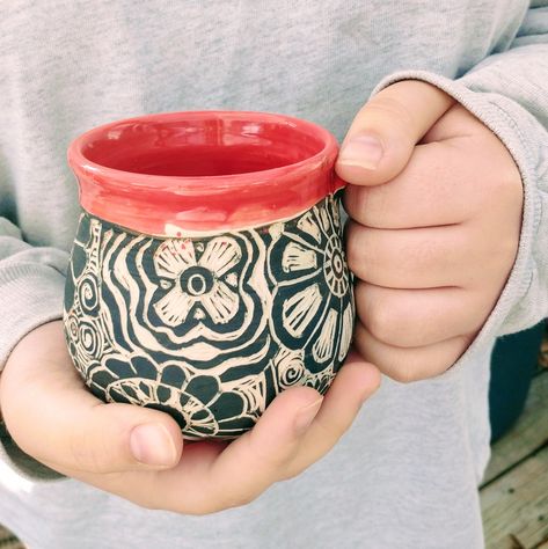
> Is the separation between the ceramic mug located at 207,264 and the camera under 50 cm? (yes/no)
Yes
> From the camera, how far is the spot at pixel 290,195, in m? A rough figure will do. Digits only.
0.29
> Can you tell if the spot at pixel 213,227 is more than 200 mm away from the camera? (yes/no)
Yes
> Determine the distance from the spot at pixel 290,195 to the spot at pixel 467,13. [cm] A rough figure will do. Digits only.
14
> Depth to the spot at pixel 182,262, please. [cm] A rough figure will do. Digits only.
28
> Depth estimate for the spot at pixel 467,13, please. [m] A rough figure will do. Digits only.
0.38
